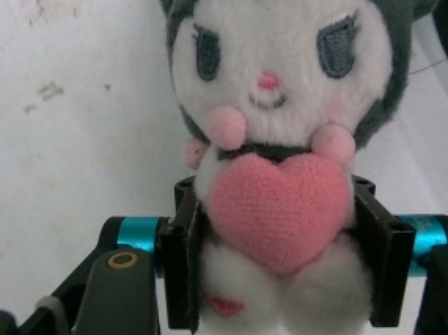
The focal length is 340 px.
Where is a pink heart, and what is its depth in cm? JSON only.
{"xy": [280, 206], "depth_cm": 7.1}
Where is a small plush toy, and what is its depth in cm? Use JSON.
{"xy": [290, 66], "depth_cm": 7.0}
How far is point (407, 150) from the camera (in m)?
0.13
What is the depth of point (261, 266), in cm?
7.7
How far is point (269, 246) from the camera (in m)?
0.07
